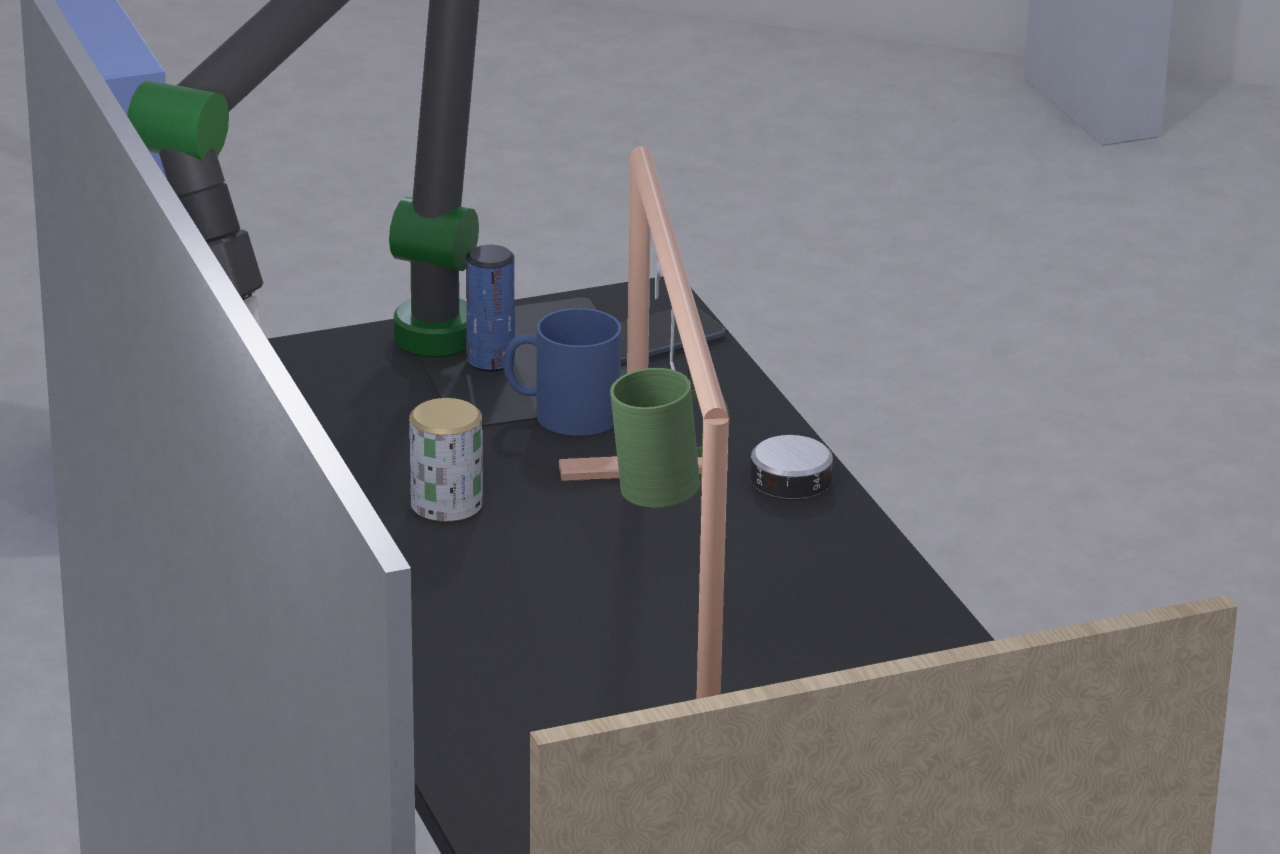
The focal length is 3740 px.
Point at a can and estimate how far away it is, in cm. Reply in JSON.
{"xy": [489, 306], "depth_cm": 407.6}
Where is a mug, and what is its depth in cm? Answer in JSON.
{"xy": [656, 437], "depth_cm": 343.7}
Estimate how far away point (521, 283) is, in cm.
621.9
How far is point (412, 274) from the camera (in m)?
4.132
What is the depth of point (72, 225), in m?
3.835
